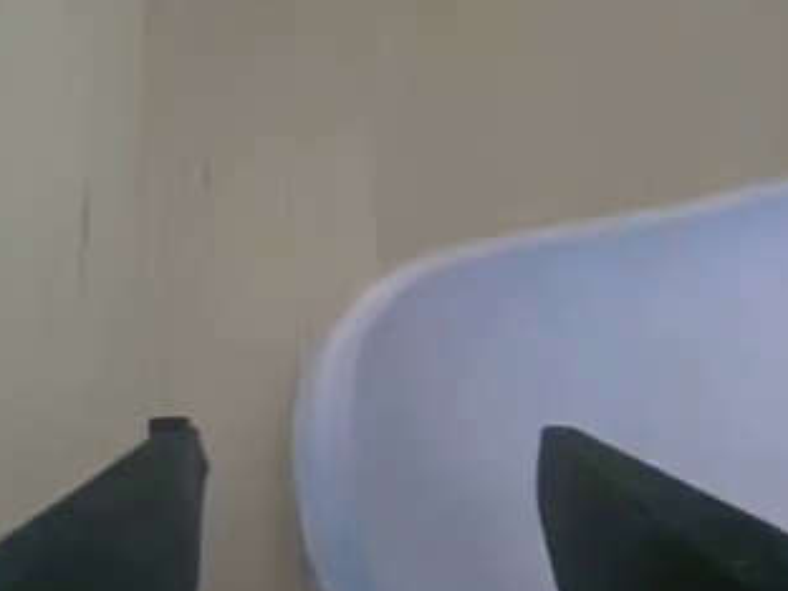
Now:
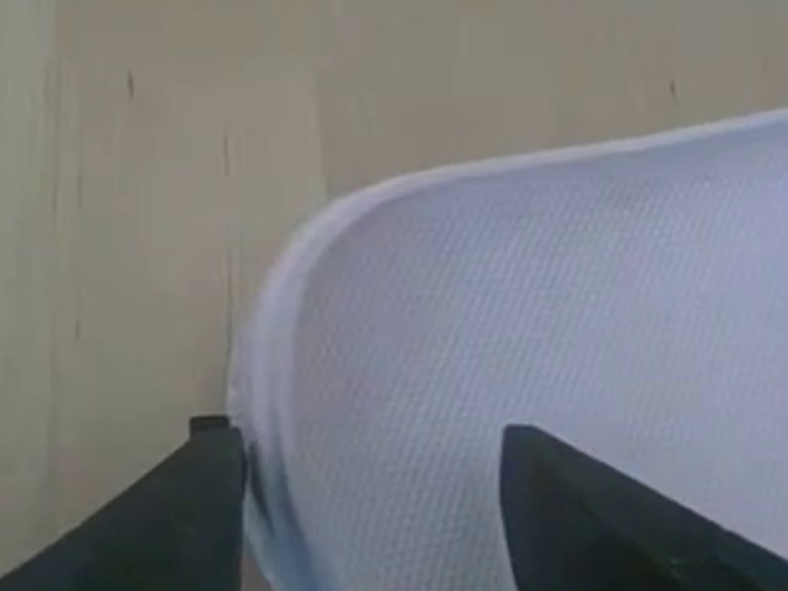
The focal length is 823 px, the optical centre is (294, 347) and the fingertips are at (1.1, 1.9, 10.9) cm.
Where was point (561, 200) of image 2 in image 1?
[588, 267]
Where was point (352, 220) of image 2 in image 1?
[405, 285]
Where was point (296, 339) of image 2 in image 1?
[357, 385]
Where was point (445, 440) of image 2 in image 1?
[493, 469]
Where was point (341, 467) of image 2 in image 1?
[397, 504]
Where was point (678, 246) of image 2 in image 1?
[695, 305]
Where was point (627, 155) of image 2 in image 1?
[649, 223]
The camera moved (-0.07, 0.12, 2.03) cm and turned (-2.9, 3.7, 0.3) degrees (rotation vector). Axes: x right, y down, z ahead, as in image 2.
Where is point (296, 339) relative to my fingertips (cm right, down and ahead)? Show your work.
In image 1: (357, 385)
Lens distortion: small
Corrected for the turn = (357, 385) rotated by (2.9, -3.7, -0.3) degrees = (304, 343)
Shift in x = 304 - 296 = 8 px, too small to triangulate
Depth ≈ 11.5 cm
Right of the camera = (x - centre x) × depth / focal length = (296 - 294) × 11.5 / 823 = 0.0 cm
Down from the camera = (y - centre y) × depth / focal length = (339 - 347) × 11.5 / 823 = -0.1 cm
From the fingertips = (right, down, depth) - fingertips = (0.0, -0.1, 11.5) - (1.1, 1.9, 10.9) = (-1.1, -2.0, 0.6) cm
Between the fingers? maybe
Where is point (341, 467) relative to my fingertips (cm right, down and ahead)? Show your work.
In image 1: (397, 504)
Lens distortion: small
Corrected for the turn = (397, 504) rotated by (2.9, -3.7, -0.3) degrees = (343, 460)
Shift in y = 460 - 467 = -7 px, too small to triangulate
Depth ≈ 11.4 cm
Right of the camera = (x - centre x) × depth / focal length = (341 - 294) × 11.4 / 823 = 0.7 cm
Down from the camera = (y - centre y) × depth / focal length = (467 - 347) × 11.4 / 823 = 1.7 cm
From the fingertips = (right, down, depth) - fingertips = (0.7, 1.7, 11.4) - (1.1, 1.9, 10.9) = (-0.4, -0.2, 0.5) cm
Between the fingers? maybe
